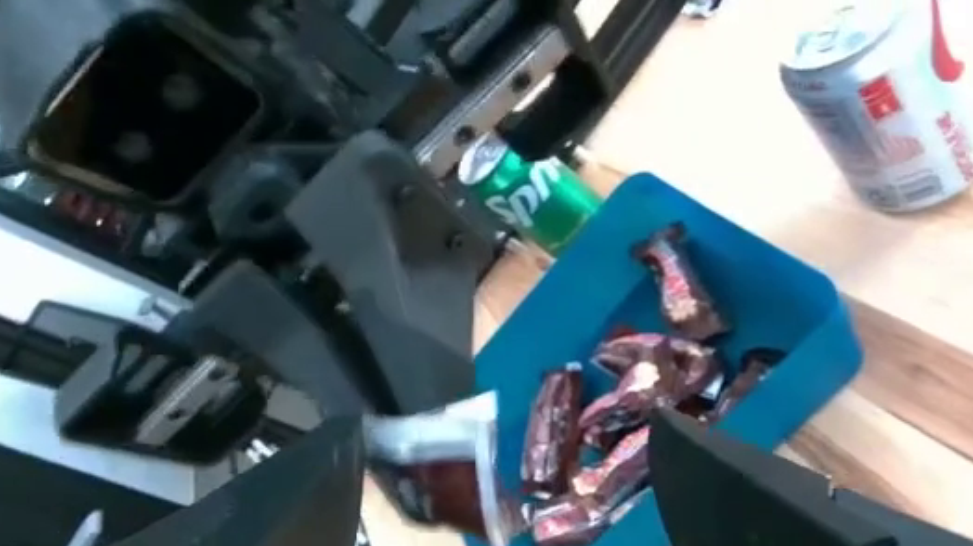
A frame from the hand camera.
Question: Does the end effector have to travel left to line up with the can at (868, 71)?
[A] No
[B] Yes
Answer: A

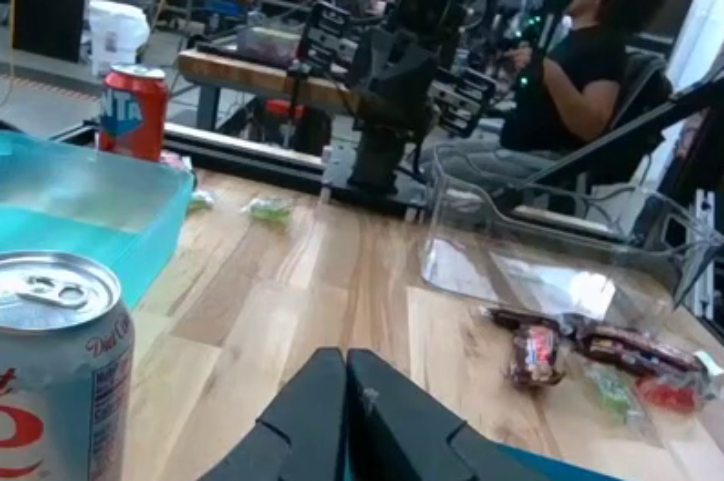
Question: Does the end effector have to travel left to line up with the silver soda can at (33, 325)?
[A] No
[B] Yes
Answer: B

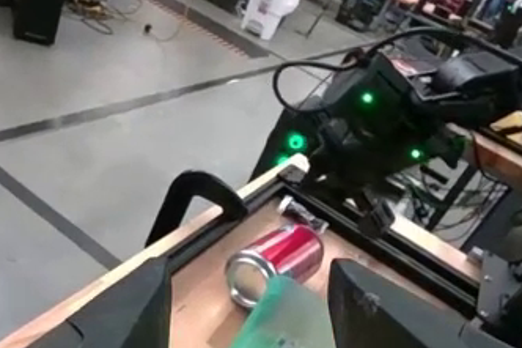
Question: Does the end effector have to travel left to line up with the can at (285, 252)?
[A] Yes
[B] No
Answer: B

